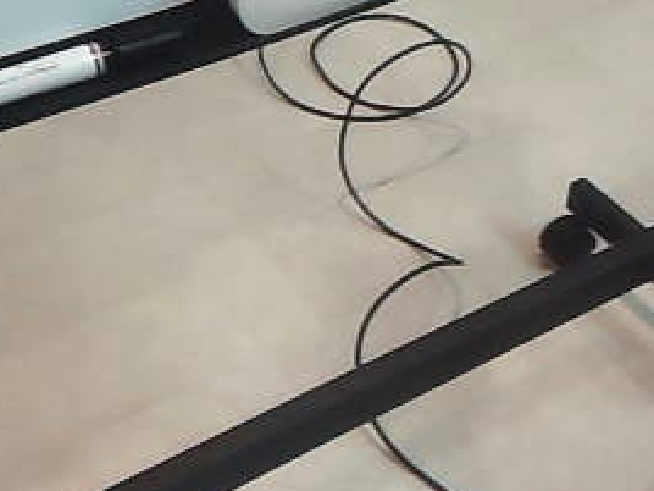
(1) What's the range from the camera to the point at (147, 225)?
Solution: 1.38 metres.
(2) Which is closer to the camera if you compare the point at (167, 274) and the point at (40, 458)?
Solution: The point at (40, 458).
(3) What's the straight distance from the point at (40, 458) over to the point at (147, 225)?
Solution: 0.35 metres.
(4) Checking: how far is the point at (42, 174) from my camera right now?
Solution: 1.44 metres.
(5) How far do you reckon the point at (423, 416) is from the point at (374, 191)?
Solution: 0.35 metres.
(6) Looking at this photo, what's the depth of the point at (374, 191)?
Solution: 1.43 metres.
